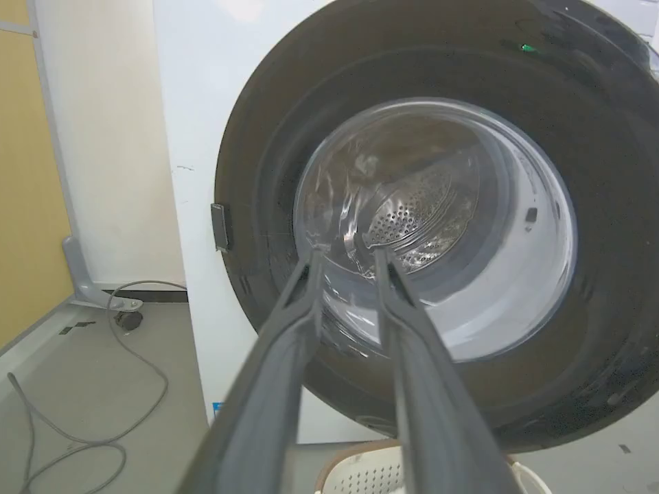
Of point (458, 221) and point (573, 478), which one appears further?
point (573, 478)

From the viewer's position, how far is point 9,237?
2.646ft

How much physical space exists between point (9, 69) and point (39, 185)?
276 millimetres

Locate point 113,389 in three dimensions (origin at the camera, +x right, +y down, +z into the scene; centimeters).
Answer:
(-50.0, 33.1, 80.7)

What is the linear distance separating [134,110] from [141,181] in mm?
191

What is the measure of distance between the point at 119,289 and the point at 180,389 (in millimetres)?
465

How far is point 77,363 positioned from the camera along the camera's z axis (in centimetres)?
88.3

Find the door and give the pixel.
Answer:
(639, 206)

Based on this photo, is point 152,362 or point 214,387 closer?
point 214,387

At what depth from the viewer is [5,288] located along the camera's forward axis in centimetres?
80.2

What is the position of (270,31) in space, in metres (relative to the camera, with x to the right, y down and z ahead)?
(-0.067, -0.243, 0.374)

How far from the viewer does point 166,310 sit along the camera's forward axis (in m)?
1.088

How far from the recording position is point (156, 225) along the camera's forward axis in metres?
1.023

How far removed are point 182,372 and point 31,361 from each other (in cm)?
40.1

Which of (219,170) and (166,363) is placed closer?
(219,170)

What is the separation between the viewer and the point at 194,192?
43.8 centimetres

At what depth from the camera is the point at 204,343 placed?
1.764 ft

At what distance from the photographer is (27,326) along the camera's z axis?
867mm
